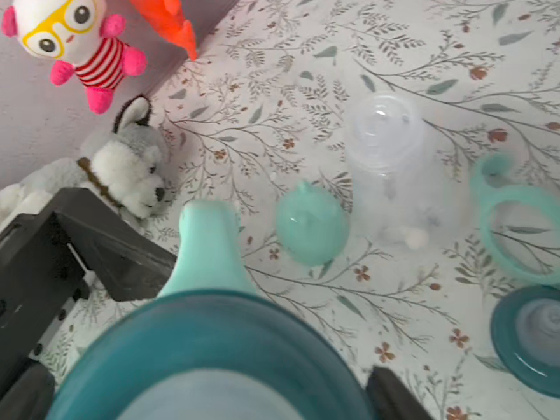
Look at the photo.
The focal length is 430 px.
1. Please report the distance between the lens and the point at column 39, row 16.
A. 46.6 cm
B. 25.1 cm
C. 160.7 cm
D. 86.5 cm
A. 46.6 cm
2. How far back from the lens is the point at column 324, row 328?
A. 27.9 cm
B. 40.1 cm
B. 40.1 cm
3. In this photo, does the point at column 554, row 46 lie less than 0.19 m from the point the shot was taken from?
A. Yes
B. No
B. No
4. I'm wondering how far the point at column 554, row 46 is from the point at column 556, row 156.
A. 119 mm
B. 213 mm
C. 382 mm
A. 119 mm
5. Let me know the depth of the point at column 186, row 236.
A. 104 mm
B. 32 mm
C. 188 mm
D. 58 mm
A. 104 mm
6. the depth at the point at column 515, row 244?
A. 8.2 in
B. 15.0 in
B. 15.0 in
